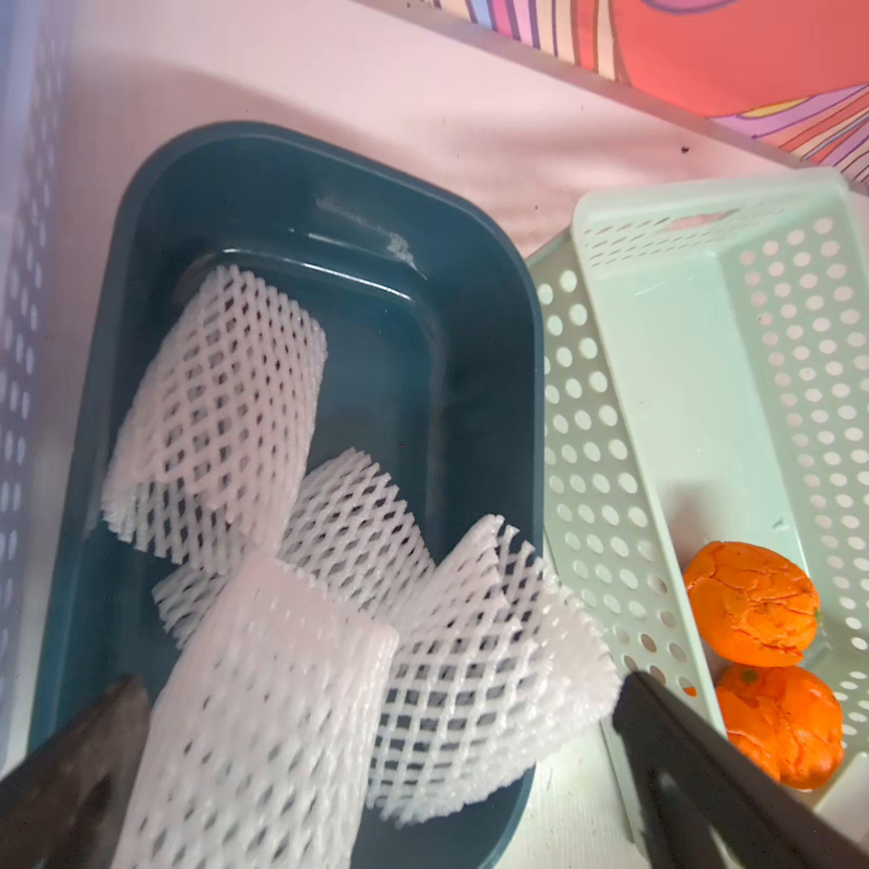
Exercise: find the lateral displacement from the fingertips to the green basket seen at (662,421). Use cm. Answer in JSON. Count right as positive.
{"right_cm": 19}
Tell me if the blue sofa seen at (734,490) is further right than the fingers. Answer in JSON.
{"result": null}
Locate a dark blue bin with one point. Answer in JSON.
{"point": [481, 392]}
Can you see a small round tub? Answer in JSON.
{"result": false}
